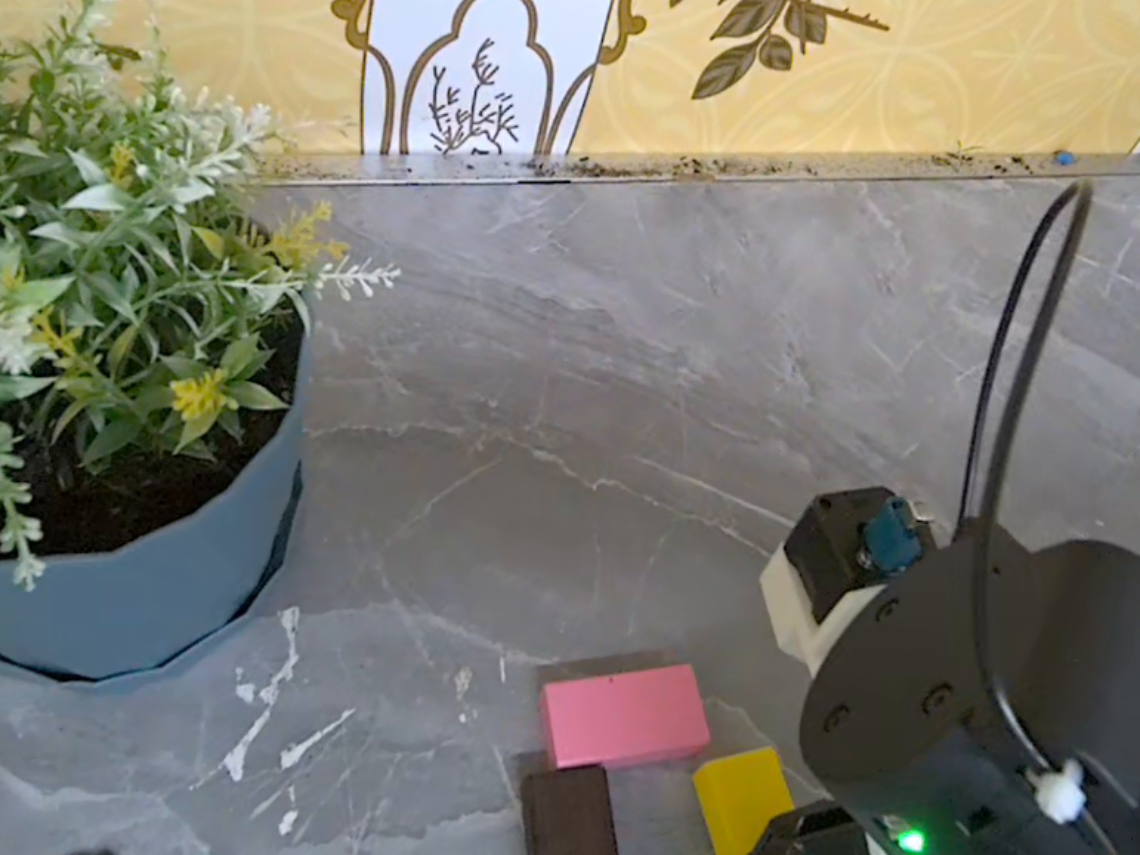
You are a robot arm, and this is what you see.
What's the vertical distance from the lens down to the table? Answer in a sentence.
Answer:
It's 371 millimeters up.
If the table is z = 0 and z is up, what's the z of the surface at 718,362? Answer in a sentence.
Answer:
Its height is 0 millimeters.
